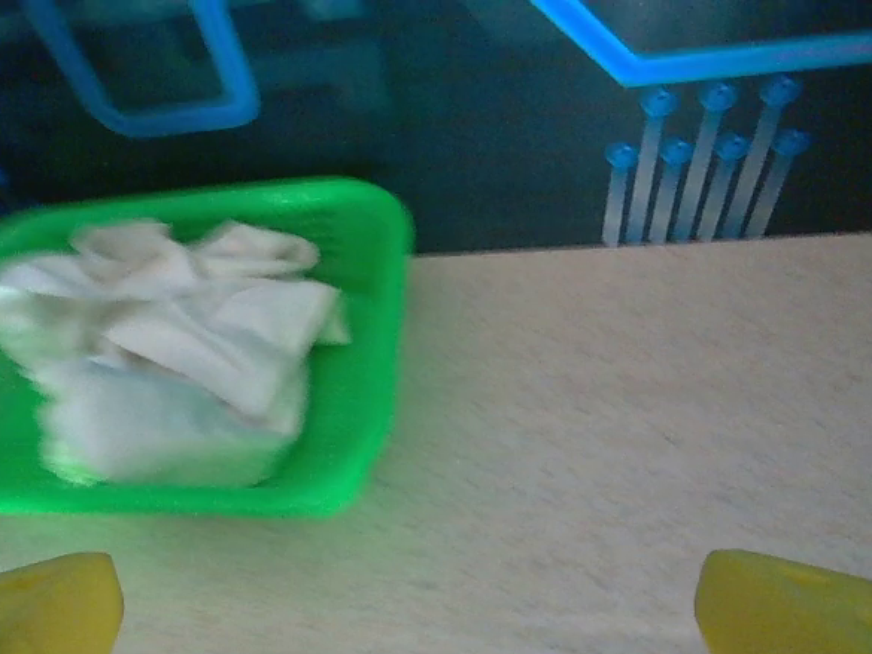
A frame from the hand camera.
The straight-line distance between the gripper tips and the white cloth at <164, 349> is 35.7 centimetres.
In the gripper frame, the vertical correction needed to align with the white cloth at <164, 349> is 9.9 centimetres down.
